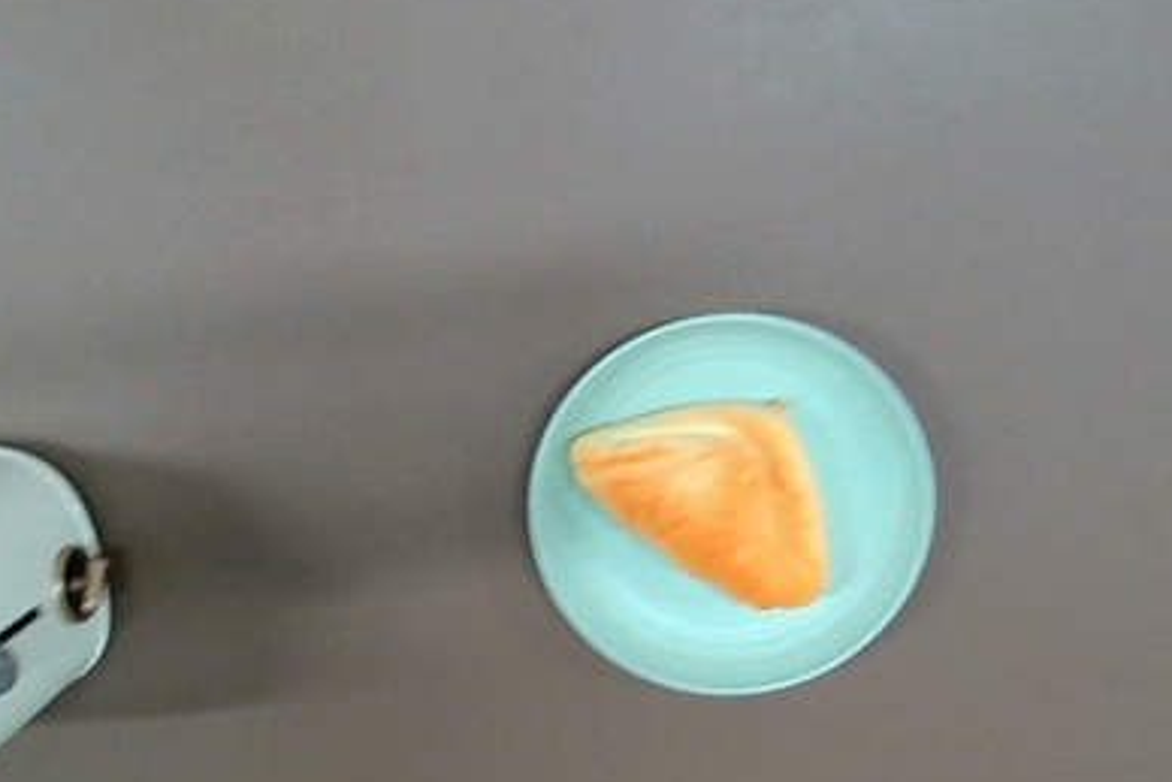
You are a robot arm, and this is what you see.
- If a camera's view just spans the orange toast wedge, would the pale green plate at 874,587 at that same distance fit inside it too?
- No
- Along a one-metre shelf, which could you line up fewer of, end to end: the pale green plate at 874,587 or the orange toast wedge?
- The pale green plate
